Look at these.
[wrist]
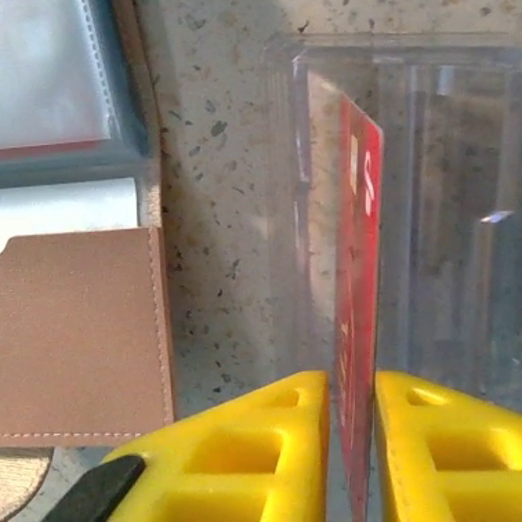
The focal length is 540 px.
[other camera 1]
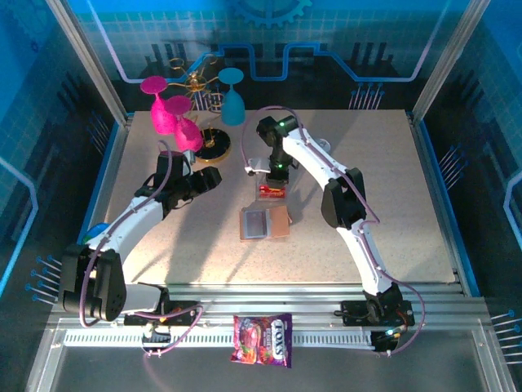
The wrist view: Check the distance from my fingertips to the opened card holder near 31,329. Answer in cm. 10.3
